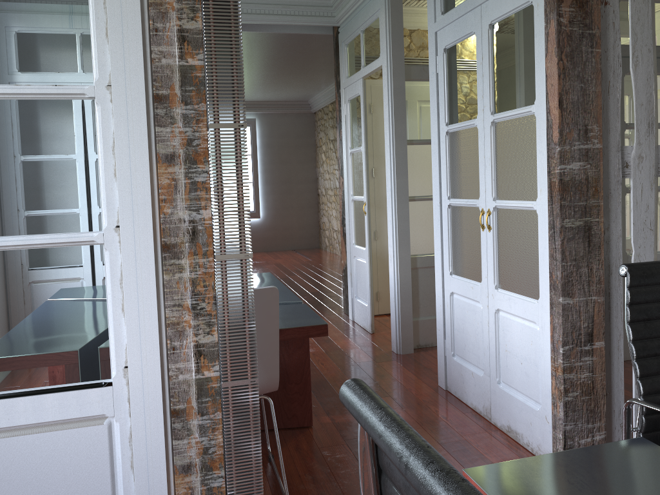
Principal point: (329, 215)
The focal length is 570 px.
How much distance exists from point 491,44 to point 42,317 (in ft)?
7.67

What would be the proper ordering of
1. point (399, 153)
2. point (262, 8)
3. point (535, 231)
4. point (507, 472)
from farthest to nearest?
point (262, 8)
point (399, 153)
point (535, 231)
point (507, 472)

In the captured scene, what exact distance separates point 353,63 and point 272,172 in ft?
21.8

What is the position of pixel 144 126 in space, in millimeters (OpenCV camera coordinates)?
(-554, -265, 1701)

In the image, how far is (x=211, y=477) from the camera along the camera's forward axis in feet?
5.85

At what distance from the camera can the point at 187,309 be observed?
1744mm

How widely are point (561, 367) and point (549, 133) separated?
82 cm

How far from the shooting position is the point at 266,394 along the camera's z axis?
3033mm

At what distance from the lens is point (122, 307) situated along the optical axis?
5.63 ft

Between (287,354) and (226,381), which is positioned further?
(287,354)

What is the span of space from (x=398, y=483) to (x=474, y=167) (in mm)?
2544

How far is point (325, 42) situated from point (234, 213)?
5.45 m

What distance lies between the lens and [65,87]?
166cm

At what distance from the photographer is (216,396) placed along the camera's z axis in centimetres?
178

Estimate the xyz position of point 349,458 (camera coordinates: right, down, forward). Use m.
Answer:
(0.09, 1.15, 2.70)

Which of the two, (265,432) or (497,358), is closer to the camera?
(265,432)

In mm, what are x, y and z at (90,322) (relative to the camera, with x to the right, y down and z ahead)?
(-717, 321, 1710)

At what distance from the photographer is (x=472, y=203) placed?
10.2 feet

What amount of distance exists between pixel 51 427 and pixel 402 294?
2.92 meters

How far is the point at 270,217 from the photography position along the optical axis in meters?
11.6

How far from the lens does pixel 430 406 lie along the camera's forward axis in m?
3.29

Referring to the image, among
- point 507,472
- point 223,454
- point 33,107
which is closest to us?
point 507,472
